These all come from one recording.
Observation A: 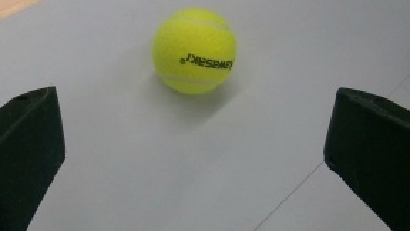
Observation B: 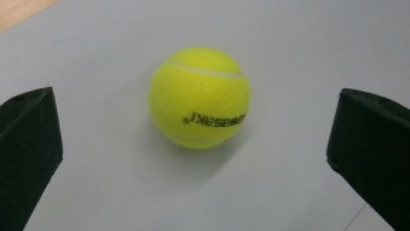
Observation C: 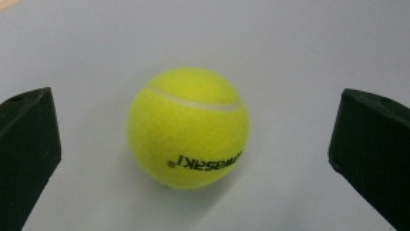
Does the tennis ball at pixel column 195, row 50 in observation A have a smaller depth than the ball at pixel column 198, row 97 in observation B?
No
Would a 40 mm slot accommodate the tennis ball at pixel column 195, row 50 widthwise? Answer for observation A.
No
